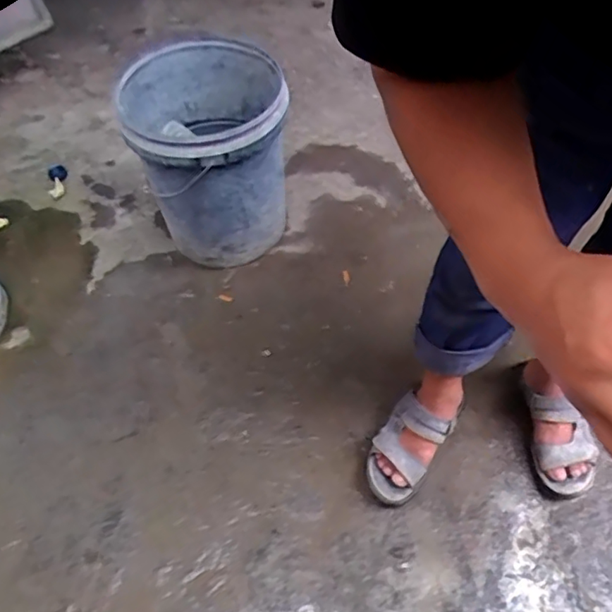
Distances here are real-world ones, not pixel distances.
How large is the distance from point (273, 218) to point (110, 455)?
22.56 inches

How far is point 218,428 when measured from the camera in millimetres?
1029

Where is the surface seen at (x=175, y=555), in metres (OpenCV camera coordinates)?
(-0.213, 0.408, 0.902)

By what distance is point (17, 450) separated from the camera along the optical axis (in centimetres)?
100.7

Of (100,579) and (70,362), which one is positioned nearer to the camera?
(100,579)

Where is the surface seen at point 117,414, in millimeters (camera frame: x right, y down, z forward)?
(-358, 205, 1044)

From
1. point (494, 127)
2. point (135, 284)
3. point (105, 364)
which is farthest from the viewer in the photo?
point (135, 284)

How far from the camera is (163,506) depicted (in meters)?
0.958

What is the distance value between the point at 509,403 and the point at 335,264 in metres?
0.467

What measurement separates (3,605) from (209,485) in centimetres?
36.9

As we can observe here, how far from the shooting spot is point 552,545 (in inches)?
35.52

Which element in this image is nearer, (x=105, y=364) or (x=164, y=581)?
(x=164, y=581)

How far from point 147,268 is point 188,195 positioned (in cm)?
32.2

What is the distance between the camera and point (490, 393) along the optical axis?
104.3 centimetres

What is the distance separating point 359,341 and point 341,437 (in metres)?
0.214

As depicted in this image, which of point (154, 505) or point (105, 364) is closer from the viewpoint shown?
point (154, 505)

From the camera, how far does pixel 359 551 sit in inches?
35.34

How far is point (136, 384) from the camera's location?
1.086 metres

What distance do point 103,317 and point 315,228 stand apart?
523 mm

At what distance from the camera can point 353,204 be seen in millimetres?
1382

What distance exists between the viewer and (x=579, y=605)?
0.851 m

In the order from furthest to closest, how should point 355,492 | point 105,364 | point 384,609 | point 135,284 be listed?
1. point 135,284
2. point 105,364
3. point 355,492
4. point 384,609

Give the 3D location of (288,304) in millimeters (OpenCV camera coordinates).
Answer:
(-38, -2, 1176)
